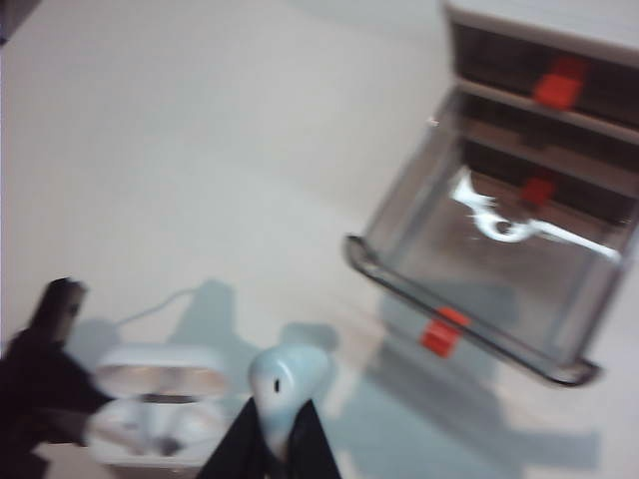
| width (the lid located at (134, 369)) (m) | 0.016 |
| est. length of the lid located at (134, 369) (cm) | 4.0 |
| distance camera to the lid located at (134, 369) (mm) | 149 |
